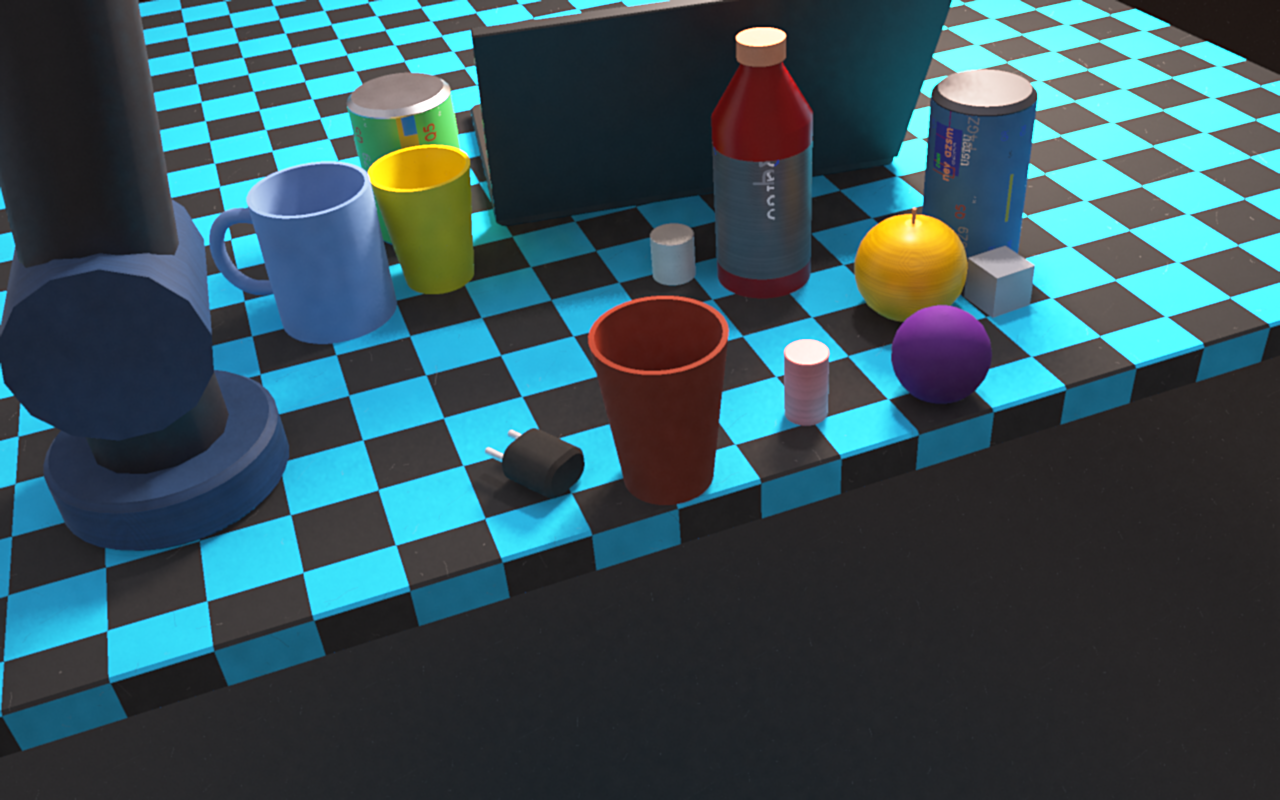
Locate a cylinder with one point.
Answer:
(806, 382)

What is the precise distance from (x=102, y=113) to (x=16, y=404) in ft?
1.013

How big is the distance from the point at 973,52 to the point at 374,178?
602 millimetres

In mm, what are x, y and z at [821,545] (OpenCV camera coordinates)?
(270, 217, 1834)

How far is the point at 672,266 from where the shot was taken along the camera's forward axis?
840 mm

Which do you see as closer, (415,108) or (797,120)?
(797,120)

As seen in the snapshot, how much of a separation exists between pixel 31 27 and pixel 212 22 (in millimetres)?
897

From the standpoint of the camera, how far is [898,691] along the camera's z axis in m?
1.607

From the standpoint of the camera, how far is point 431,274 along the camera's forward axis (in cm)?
85.1

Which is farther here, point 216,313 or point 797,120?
point 216,313

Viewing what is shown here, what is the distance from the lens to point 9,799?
1.570 m

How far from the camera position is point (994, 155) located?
77.4cm

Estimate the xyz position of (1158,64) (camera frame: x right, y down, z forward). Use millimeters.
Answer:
(458, -296, 1089)

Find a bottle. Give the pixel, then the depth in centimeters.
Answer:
[762, 173], 77.3 centimeters

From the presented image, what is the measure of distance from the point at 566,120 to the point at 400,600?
1.204 feet

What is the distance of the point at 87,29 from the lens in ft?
1.766

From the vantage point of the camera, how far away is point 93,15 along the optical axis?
538 millimetres

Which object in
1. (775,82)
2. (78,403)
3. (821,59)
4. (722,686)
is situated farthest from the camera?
(722,686)

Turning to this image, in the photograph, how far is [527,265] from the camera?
88.6 cm
